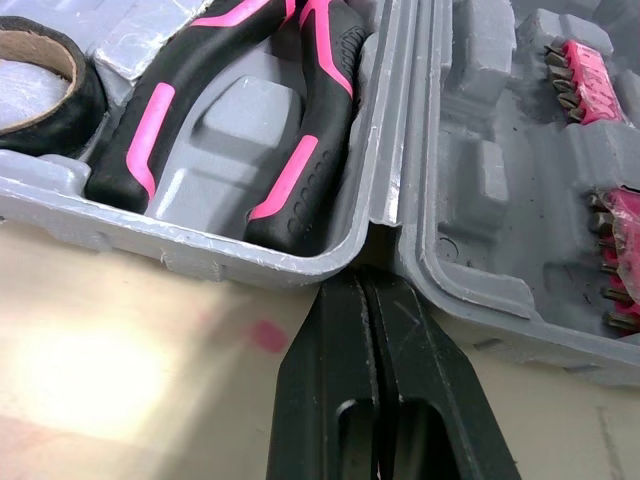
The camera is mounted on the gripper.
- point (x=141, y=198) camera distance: 3.2 in
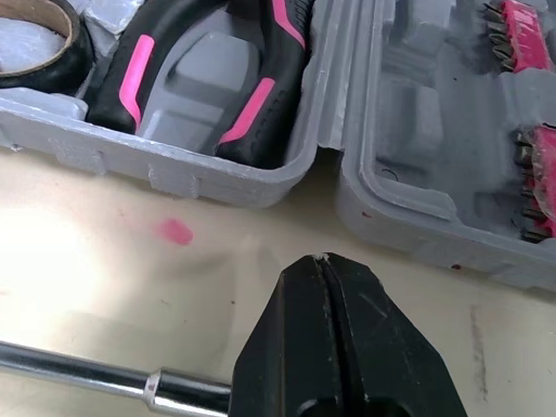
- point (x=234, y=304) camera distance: 4.1 in
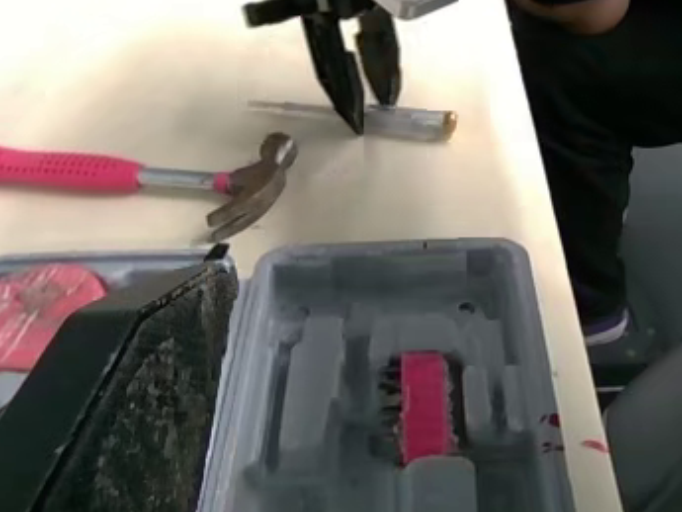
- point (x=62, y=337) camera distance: 3.0 in
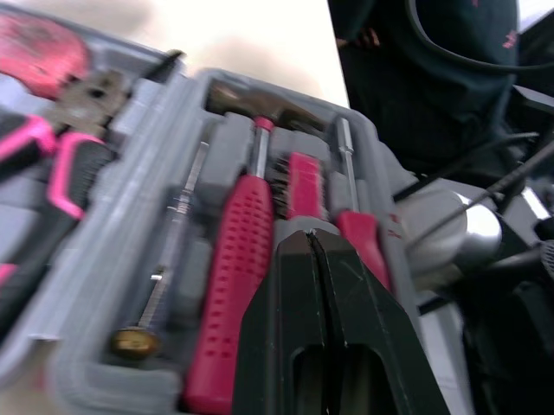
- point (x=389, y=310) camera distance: 2.4 in
